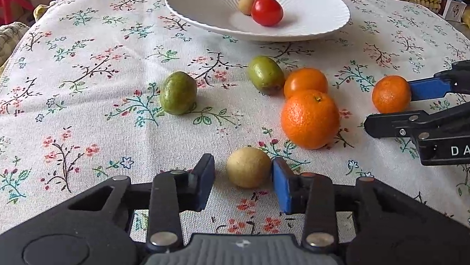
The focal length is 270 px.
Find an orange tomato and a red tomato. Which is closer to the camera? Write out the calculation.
Orange tomato: at (305, 80), depth ≈ 19.5 cm
Red tomato: at (267, 11), depth ≈ 28.0 cm
Compare the depths: 19.5 < 28.0
Closer to the camera: orange tomato
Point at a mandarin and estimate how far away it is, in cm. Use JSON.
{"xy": [391, 94], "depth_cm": 18.9}
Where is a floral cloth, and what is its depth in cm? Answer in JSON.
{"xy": [73, 78], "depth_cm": 21.5}
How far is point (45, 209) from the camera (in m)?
0.12
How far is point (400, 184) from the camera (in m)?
0.15
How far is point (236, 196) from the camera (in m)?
0.15
